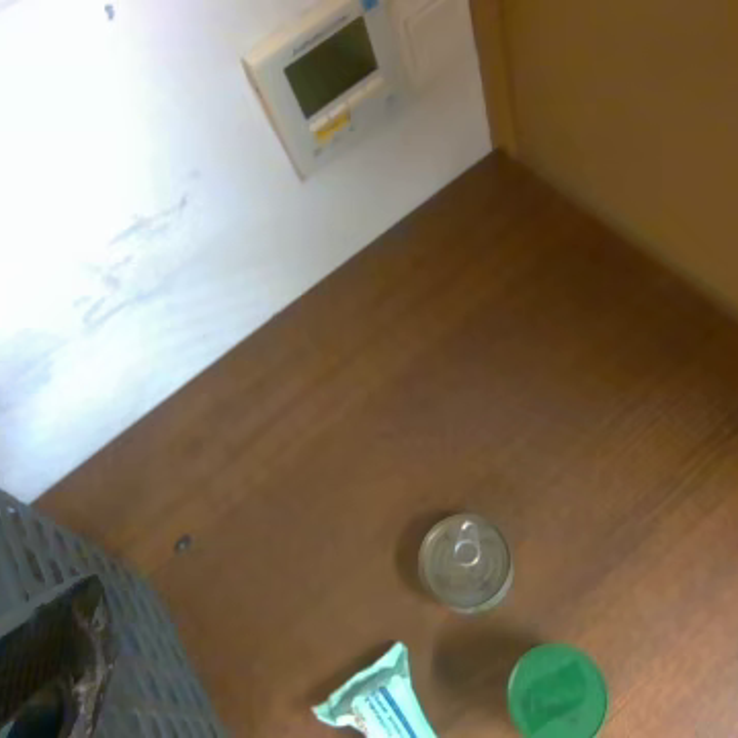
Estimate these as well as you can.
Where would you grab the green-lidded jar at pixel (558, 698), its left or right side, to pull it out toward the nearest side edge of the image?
right
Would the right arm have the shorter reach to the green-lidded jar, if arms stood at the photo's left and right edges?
yes
